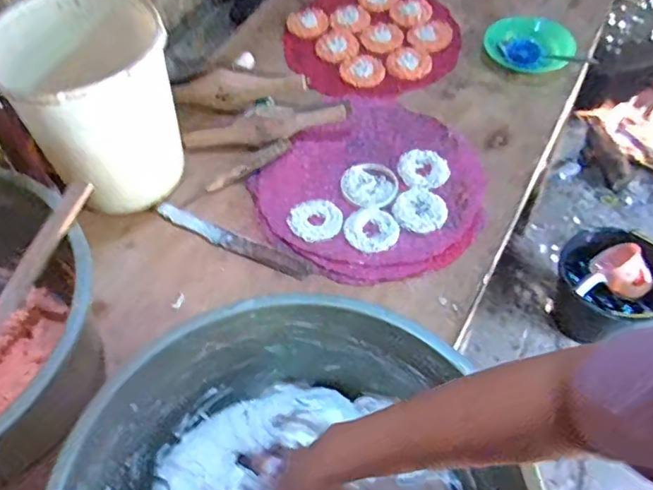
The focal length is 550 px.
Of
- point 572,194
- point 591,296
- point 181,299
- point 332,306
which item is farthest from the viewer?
point 572,194

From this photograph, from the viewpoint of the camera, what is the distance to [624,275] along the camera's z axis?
64.31 inches

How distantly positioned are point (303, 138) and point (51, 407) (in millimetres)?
571

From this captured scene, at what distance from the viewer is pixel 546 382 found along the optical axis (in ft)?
1.258

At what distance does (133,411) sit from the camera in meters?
0.532

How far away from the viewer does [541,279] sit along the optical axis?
1.880 meters

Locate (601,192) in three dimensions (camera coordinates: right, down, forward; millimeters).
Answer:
(1013, -186, 2115)

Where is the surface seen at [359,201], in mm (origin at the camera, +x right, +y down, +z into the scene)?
(49, -65, 869)

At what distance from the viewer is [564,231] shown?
1.974 metres

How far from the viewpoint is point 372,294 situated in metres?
0.777

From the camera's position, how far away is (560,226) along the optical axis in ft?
6.483

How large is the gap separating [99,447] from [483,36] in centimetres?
95.2

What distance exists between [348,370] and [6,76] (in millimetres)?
655

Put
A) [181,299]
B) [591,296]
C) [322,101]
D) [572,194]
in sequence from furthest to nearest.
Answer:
1. [572,194]
2. [591,296]
3. [322,101]
4. [181,299]

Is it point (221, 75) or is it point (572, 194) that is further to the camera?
point (572, 194)

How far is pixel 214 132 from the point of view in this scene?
92.2 cm

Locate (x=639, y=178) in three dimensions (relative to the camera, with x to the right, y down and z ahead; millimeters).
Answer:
(1159, -237, 2135)

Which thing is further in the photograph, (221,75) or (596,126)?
(596,126)

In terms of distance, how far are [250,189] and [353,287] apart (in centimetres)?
24.6

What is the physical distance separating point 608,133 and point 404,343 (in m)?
1.909

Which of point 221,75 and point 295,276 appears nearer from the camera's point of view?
point 295,276

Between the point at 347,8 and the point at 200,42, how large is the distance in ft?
1.062

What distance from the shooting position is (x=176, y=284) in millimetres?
790
